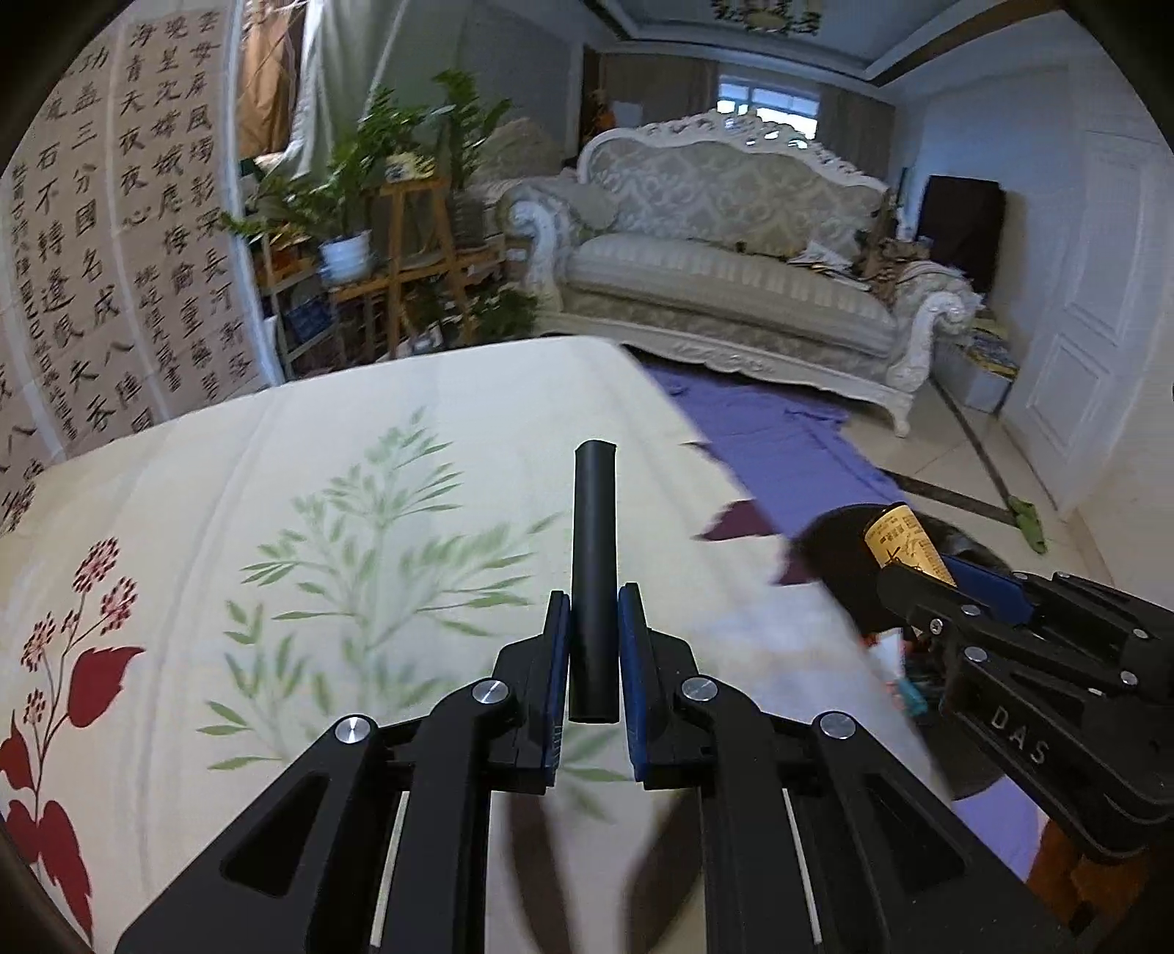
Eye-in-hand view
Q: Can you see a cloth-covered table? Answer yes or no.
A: Yes.
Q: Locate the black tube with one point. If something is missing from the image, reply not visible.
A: x=593, y=558
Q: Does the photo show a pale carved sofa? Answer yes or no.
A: Yes.
